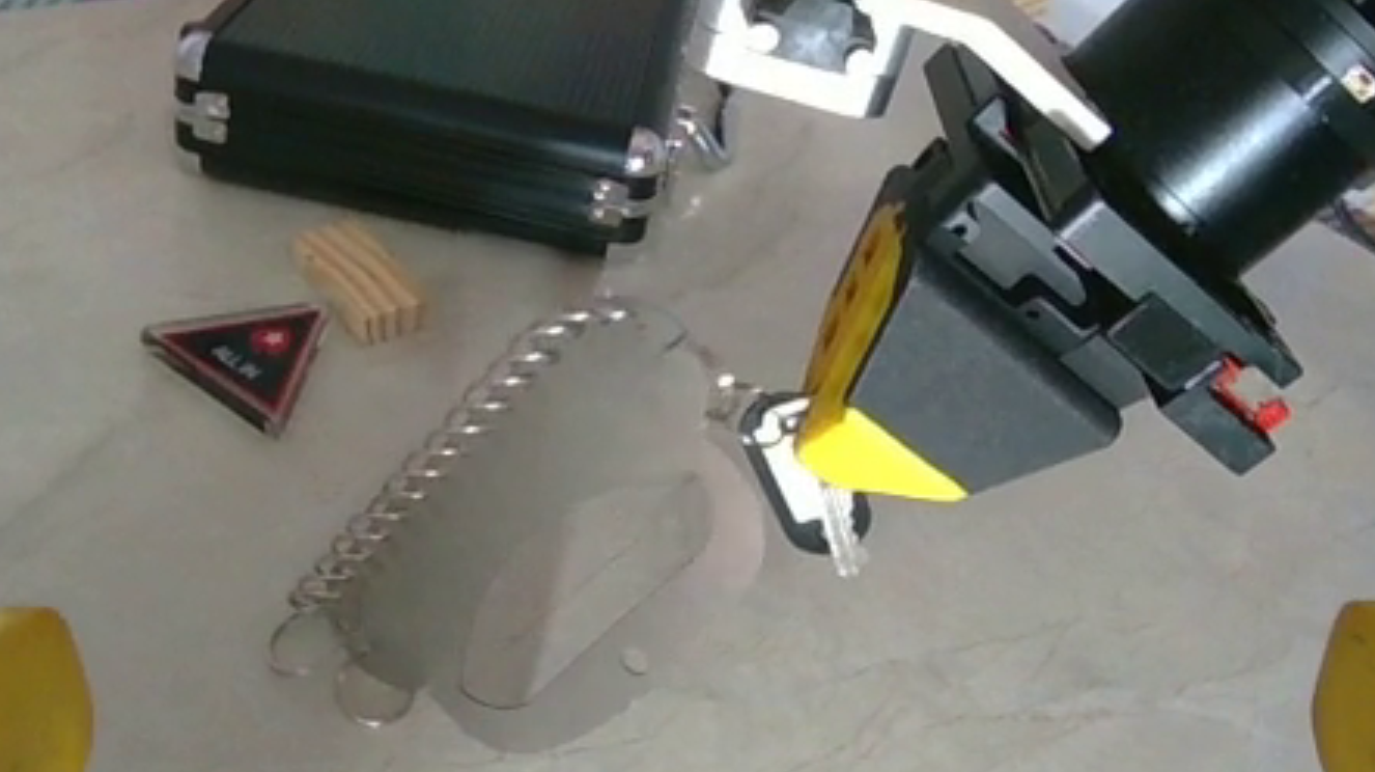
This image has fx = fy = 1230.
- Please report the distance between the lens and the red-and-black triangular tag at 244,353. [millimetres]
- 438 mm
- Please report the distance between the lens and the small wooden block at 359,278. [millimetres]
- 477 mm
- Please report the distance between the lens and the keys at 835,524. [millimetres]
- 293 mm
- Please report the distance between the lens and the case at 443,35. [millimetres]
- 548 mm
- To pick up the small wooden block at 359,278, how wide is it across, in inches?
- 1.2 in
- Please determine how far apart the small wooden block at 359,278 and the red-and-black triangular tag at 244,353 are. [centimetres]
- 5.6 cm
